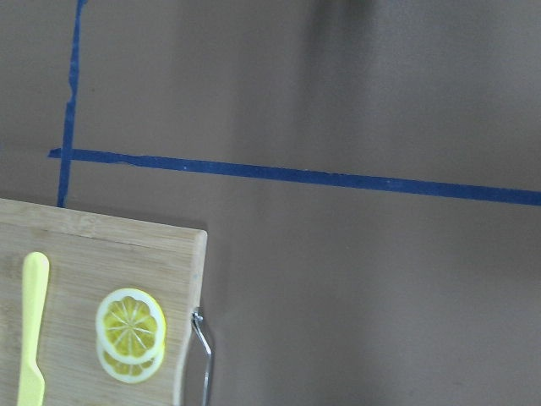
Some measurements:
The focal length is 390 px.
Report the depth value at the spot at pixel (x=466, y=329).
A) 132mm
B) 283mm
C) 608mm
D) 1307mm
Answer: B
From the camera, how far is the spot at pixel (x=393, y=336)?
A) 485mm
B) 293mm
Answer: B
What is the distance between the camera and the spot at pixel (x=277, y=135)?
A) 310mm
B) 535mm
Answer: A
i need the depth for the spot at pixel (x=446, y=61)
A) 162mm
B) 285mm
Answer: B
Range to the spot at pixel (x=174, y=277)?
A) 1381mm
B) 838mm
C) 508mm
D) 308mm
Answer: D
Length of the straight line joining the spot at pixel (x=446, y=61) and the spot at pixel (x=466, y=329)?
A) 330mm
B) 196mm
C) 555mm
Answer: B
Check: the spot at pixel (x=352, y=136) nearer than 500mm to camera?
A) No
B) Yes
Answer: B
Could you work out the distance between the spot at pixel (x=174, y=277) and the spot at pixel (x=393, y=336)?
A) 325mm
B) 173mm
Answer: B
